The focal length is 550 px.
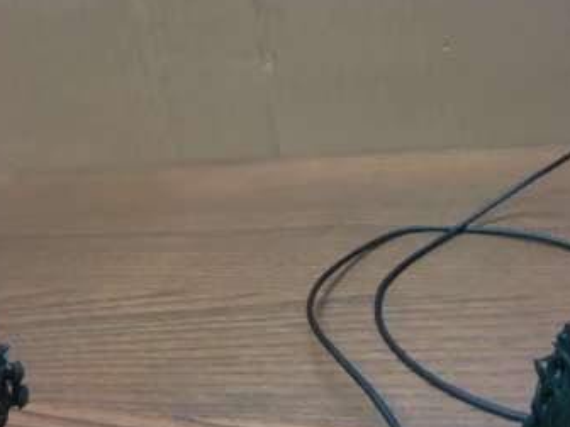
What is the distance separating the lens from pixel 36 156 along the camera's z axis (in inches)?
28.96

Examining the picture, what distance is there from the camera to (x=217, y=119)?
0.65 m

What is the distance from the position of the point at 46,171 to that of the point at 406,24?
0.50 m

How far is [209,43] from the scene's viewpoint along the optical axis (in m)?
0.61

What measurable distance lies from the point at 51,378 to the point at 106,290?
0.322 feet

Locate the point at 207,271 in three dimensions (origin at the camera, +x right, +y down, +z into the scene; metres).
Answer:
(-0.065, 0.049, 0.470)

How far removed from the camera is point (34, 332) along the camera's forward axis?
43.1 centimetres

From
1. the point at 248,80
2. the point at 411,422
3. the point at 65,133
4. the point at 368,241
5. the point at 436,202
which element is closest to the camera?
the point at 411,422

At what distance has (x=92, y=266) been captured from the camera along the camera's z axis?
506 millimetres

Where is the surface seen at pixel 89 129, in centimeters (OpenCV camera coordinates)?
(-25.1, -10.8, 69.7)

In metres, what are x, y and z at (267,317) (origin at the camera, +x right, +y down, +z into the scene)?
(-0.013, 0.075, 0.407)

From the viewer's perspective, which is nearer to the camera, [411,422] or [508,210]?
[411,422]

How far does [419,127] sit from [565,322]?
11.87 inches

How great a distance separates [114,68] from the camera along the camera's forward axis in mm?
648

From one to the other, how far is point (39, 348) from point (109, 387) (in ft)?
0.27

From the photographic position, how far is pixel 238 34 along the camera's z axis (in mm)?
597

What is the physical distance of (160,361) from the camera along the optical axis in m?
0.38

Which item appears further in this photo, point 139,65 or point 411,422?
point 139,65

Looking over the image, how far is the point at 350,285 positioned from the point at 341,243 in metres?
0.06

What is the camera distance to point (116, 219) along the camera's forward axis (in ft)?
1.91

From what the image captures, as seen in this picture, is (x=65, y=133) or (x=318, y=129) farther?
(x=65, y=133)

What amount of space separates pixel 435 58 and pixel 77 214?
42.3 cm

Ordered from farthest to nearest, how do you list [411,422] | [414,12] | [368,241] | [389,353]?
[414,12] → [368,241] → [389,353] → [411,422]
